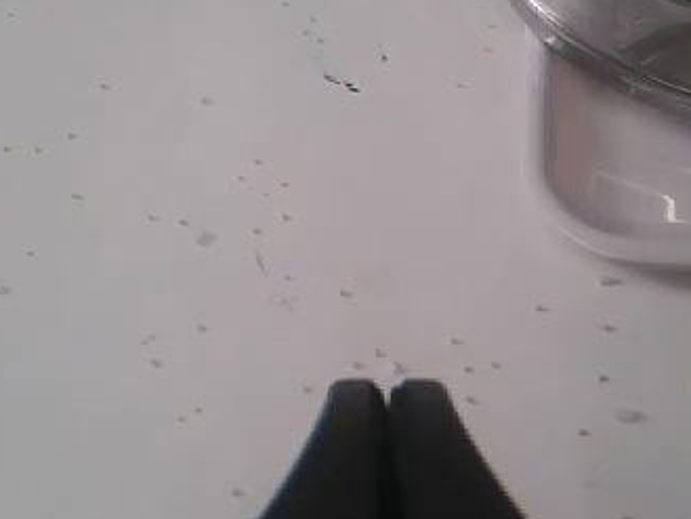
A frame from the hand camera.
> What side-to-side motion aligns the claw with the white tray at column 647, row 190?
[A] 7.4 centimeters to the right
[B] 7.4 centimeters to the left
[A]
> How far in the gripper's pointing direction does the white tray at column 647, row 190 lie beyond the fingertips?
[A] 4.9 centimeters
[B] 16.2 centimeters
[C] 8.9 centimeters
[B]
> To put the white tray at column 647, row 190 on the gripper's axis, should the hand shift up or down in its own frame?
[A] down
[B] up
[A]
